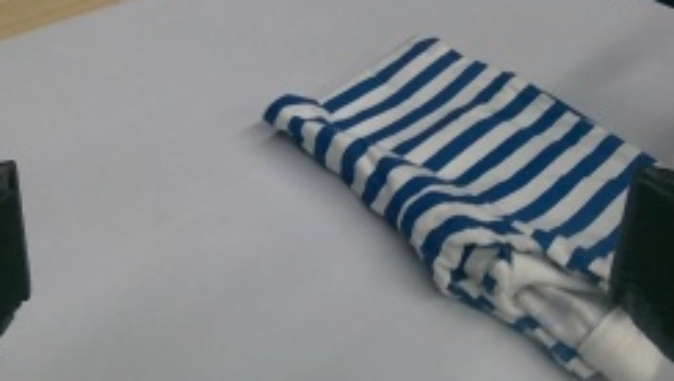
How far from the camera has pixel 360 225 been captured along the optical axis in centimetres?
32.2

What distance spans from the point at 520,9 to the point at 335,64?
0.196 meters

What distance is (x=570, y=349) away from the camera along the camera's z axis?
277mm

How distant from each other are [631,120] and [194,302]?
0.324 meters

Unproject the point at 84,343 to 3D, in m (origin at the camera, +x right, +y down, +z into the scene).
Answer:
(-0.108, 0.066, 0.250)

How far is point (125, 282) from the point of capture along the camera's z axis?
0.273 meters

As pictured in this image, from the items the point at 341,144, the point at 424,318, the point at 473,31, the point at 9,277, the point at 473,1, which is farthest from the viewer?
the point at 473,1

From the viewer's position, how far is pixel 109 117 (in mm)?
344

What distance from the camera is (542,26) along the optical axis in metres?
0.503

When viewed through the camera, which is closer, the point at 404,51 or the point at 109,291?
the point at 109,291

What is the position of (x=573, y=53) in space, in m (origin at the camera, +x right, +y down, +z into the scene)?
(0.181, -0.107, 0.481)

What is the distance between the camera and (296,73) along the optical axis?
404mm

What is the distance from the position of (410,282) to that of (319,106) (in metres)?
0.115

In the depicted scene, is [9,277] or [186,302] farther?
[186,302]

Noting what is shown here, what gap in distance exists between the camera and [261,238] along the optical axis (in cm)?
30.4

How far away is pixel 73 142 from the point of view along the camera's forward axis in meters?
0.325

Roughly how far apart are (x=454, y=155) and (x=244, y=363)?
169 mm

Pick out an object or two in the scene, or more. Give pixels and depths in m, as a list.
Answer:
- striped cloth (473, 167): 0.349 m
